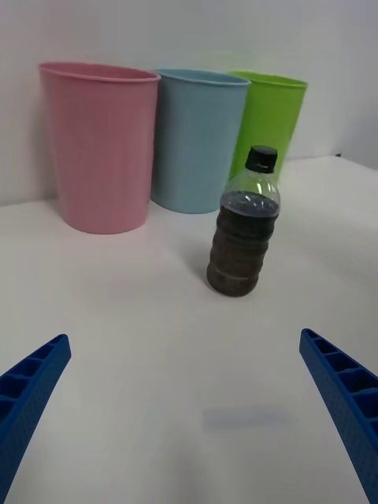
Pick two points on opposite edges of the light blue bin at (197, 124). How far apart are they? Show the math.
True size: about 26.4 cm
Opposite edges: (197, 212), (204, 71)
Size in pixels = sqrt((204 - 197)^2 + (212 - 71)^2) = 141 px
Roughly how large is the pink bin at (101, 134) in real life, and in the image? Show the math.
True size: about 26.4 cm
Opposite edges: (86, 230), (100, 65)
Size in pixels = sqrt((100 - 86)^2 + (230 - 65)^2) = 166 px
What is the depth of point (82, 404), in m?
0.263
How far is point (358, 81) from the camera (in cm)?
87.2
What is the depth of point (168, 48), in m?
0.546
